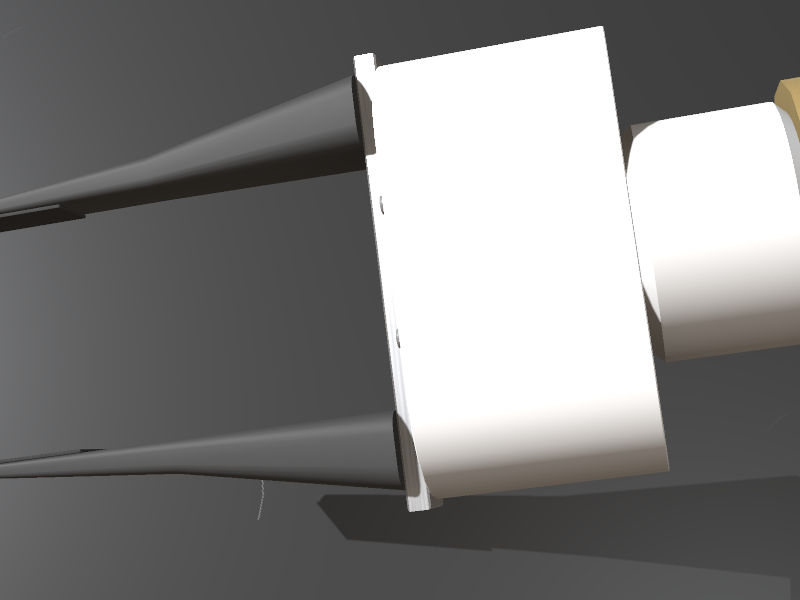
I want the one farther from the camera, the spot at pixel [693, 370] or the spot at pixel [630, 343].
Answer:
the spot at pixel [693, 370]
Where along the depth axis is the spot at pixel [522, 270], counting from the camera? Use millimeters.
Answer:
307 mm
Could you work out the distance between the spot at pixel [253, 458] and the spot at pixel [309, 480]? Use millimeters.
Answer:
16 mm
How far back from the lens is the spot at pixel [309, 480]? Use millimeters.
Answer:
325 mm
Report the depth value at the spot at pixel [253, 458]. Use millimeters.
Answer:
328 mm
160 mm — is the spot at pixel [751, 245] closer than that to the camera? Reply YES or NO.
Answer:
NO
